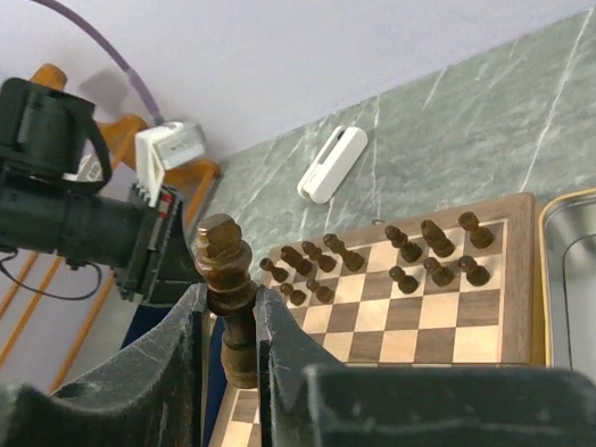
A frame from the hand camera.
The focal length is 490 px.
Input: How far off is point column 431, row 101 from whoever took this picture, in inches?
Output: approximately 23.2 in
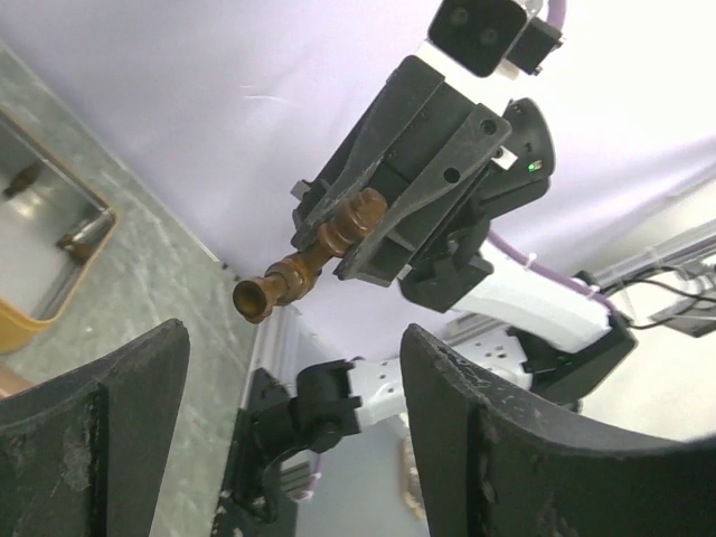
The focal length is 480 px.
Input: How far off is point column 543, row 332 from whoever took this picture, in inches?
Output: approximately 19.2 in
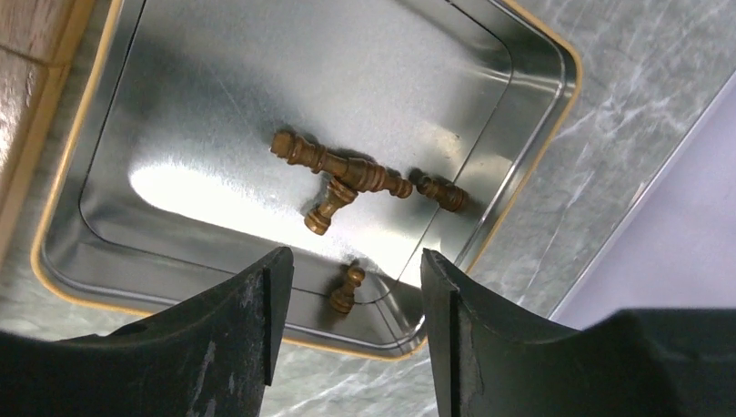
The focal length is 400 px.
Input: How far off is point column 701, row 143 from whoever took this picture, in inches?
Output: approximately 12.3 in
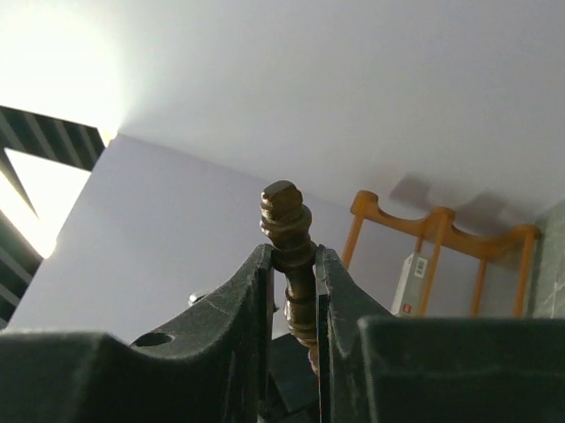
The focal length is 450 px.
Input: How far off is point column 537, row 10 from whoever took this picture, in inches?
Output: approximately 17.6 in
